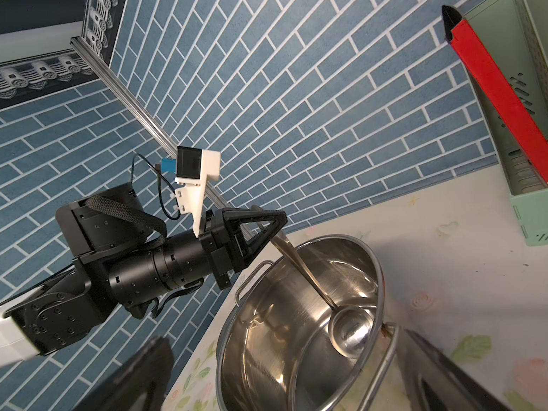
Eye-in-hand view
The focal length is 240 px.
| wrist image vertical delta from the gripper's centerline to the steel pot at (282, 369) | Down: 34.3 cm |
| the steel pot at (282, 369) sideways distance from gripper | Right: 0.7 cm |
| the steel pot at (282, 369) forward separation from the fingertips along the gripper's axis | 19.7 cm |
